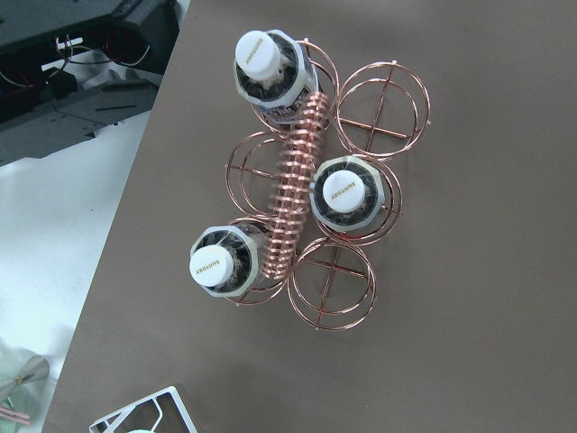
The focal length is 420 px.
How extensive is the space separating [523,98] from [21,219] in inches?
28.48

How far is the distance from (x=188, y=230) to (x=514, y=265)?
398 mm

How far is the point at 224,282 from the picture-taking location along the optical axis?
0.334m

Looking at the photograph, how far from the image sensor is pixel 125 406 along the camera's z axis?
55.4cm

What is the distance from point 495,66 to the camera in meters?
0.482

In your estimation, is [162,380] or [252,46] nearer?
[252,46]

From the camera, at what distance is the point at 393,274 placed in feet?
1.677

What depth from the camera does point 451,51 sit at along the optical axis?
0.486 metres

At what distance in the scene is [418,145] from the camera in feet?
1.632

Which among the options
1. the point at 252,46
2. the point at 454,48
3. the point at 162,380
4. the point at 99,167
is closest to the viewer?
the point at 252,46

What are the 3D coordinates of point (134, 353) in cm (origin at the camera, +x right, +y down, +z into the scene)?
(-20.3, 17.6, 55.1)

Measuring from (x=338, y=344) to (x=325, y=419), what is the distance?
0.331 ft

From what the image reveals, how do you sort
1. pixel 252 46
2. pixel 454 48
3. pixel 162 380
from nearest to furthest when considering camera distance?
pixel 252 46, pixel 454 48, pixel 162 380

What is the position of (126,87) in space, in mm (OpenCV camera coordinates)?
(-201, -163, 519)

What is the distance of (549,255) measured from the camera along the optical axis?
0.492 metres

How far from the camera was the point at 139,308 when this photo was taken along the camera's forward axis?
54.5cm

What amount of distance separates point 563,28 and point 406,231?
28.9 cm

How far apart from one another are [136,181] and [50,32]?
0.628ft

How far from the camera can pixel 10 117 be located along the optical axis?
0.542 metres

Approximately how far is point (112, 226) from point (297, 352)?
286 mm

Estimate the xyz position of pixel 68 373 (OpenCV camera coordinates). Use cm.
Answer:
(-29.6, 20.7, 56.2)
